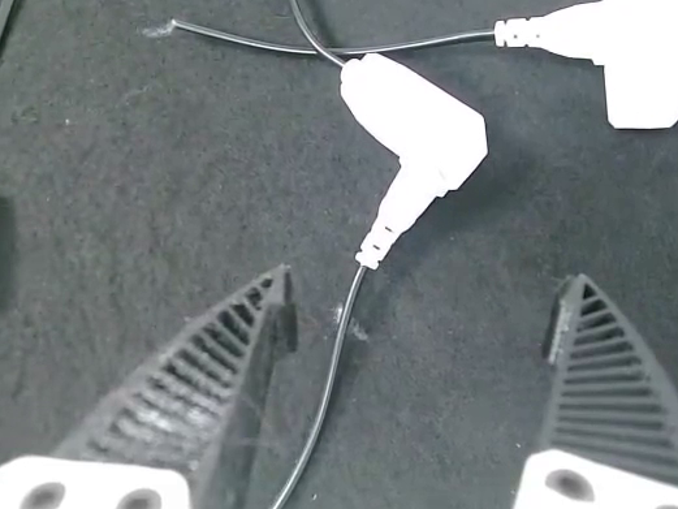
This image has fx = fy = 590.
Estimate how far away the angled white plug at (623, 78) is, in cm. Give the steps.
True span ~ 4.5 cm
Edge pixels: (589, 3), (646, 127)
Apparent span = sqrt((646 - 589)**2 + (127 - 3)**2) = 136 px
Distance from the camera = focal length * true span / apparent span = 590 * 4.5 / 136 = 19.5 cm
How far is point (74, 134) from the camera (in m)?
0.251
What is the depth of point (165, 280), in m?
0.223
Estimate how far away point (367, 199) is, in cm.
21.6
